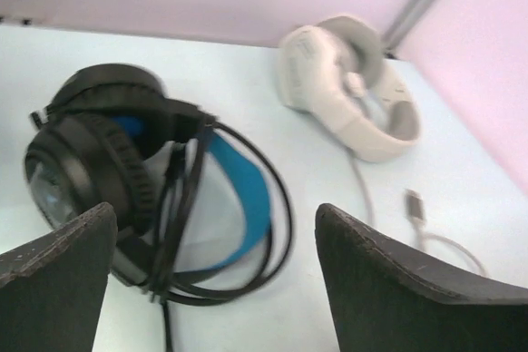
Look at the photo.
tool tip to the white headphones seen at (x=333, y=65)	13.8 inches
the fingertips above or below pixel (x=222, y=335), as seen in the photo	above
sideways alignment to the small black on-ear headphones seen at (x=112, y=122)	2.7 inches to the left
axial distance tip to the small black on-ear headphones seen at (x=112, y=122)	4.3 inches
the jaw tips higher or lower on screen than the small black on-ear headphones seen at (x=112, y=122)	lower
